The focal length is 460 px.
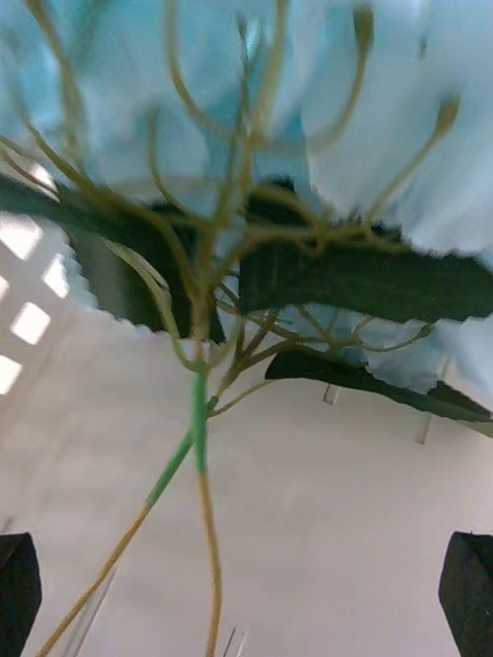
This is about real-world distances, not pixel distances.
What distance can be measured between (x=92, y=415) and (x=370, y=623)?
15.6 cm

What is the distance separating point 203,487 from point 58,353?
0.317 ft

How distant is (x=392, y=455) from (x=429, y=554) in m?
0.045

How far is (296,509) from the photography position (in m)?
0.210

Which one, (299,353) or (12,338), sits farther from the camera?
(299,353)

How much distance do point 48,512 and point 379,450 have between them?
156 millimetres

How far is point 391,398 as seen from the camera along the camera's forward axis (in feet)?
0.730

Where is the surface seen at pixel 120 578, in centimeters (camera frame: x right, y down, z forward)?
(-5.5, 10.9, 19.7)

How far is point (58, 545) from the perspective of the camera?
200mm

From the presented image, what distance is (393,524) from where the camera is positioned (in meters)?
0.210

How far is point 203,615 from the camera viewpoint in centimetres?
19.5

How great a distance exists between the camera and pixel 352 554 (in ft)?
0.675

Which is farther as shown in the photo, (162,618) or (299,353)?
(299,353)

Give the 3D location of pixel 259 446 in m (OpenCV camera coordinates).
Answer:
(0.006, 0.056, 0.218)

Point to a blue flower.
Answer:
(313,101)

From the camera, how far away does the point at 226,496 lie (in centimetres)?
21.0

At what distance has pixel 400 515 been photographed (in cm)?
21.2
